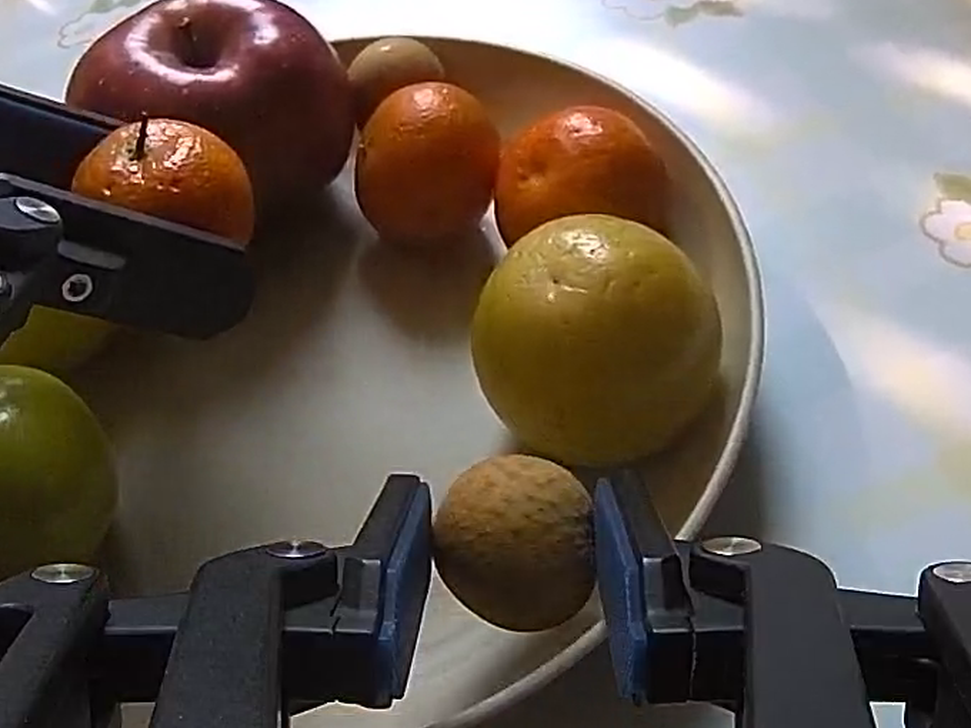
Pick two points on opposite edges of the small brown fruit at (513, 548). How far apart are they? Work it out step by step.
Real size ≈ 2.4 cm
Edge pixels: (509, 454), (517, 632)
Size in pixels = √((517 − 509)² + (632 − 454)²) = 178 px
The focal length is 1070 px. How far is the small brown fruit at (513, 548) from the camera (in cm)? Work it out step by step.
Distance = focal length × real size / size in pixels = 1070 × 2.4 / 178 = 14.4 cm
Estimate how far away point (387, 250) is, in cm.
25.8
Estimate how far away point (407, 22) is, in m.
0.341
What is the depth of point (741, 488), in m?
0.204
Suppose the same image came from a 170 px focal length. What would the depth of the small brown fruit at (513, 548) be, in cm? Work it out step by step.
Distance = focal length × real size / size in pixels = 170 × 2.4 / 178 = 2.3 cm
